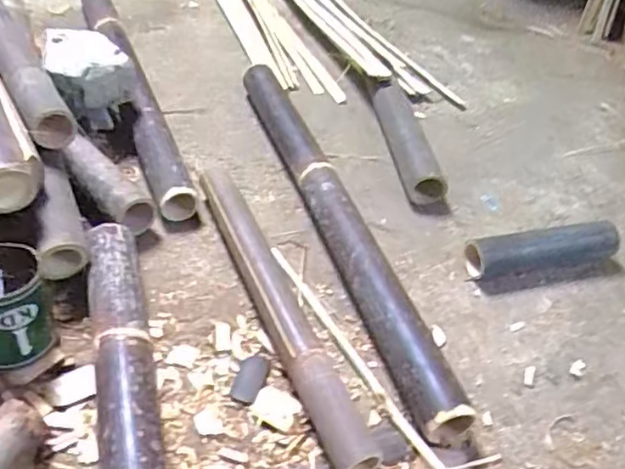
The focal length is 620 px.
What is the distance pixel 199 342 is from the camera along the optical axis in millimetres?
809

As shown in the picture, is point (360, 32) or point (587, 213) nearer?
point (587, 213)

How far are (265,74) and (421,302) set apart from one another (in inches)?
23.51

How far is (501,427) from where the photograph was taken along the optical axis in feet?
2.485

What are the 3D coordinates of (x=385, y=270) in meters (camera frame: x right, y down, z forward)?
(0.099, 0.049, 0.831)

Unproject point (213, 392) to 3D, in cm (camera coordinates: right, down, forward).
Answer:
(-12.1, 19.3, 75.4)

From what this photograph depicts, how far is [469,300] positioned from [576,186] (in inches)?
14.58

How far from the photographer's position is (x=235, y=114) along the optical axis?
51.43 inches

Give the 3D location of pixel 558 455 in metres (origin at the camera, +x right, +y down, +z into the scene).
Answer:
(0.293, 0.263, 0.736)

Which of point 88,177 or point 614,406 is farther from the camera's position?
point 88,177

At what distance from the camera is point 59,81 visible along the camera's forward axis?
99.7 cm

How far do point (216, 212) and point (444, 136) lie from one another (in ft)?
1.514

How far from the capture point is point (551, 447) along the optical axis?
0.743 metres

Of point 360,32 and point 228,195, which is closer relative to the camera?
point 228,195

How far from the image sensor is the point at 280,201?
40.55 inches

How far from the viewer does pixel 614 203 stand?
42.71 inches

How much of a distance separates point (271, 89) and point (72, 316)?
617mm

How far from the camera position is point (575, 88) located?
132.2 cm

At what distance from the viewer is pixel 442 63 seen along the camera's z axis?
134.7 cm

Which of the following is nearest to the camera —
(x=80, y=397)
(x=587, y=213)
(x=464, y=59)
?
(x=80, y=397)

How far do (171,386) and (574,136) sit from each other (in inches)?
35.35

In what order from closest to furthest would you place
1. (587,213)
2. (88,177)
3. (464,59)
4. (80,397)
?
(80,397) → (88,177) → (587,213) → (464,59)

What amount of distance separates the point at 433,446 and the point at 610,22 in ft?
4.008
